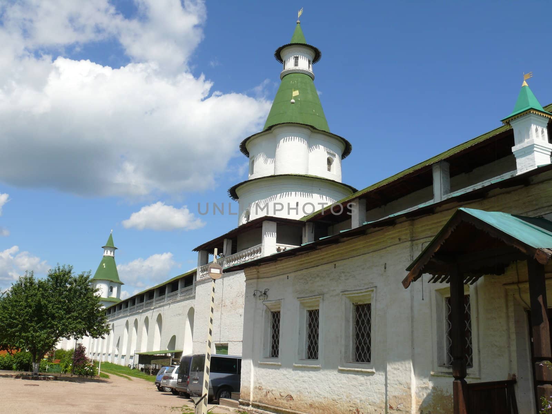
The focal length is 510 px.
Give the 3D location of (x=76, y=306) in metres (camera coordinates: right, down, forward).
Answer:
(-10.92, 5.43, 27.70)

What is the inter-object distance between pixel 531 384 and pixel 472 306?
1.54m

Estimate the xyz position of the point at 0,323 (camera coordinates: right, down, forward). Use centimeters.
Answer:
(-1490, 632, 2738)

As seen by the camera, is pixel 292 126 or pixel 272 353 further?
pixel 292 126

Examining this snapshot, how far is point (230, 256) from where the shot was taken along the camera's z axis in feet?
79.9

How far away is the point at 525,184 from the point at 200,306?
23588 millimetres

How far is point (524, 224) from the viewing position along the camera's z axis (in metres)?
7.01

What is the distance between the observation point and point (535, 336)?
6191 mm

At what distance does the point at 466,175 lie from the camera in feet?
53.3

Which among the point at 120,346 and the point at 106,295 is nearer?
the point at 120,346

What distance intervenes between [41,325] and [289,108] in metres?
18.3

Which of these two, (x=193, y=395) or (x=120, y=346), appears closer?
(x=193, y=395)

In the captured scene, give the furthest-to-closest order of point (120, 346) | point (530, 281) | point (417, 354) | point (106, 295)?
point (106, 295), point (120, 346), point (417, 354), point (530, 281)

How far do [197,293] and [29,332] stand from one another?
29.4 ft

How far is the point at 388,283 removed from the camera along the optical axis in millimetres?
10719

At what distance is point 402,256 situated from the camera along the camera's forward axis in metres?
10.4

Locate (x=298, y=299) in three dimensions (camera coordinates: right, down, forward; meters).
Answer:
(0.61, 2.48, 13.58)

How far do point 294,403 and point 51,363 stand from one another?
1130 inches

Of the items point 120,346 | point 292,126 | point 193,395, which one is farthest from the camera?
point 120,346

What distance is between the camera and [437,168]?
1523 cm

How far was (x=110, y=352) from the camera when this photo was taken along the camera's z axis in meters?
58.6

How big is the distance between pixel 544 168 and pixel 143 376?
1289 inches

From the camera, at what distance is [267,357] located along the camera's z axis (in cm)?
1457
